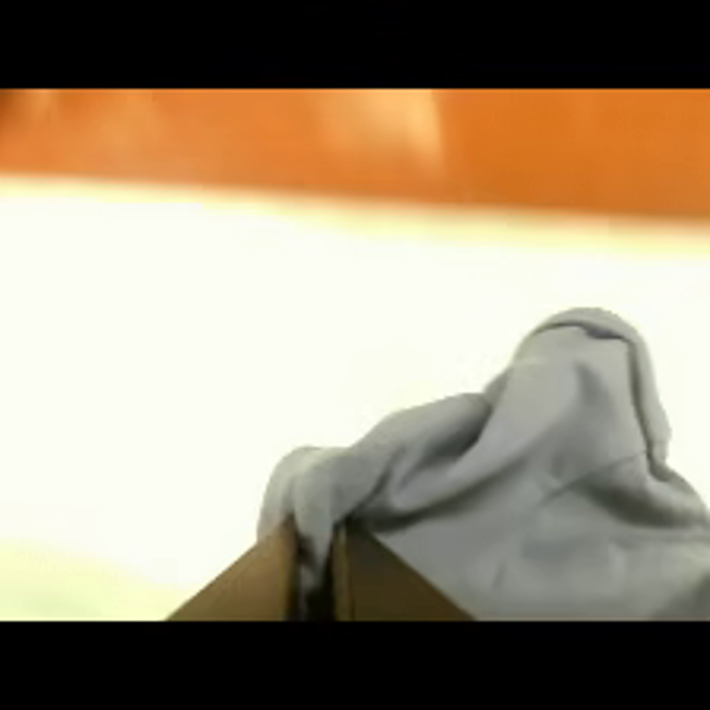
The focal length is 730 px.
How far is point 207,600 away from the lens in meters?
0.139
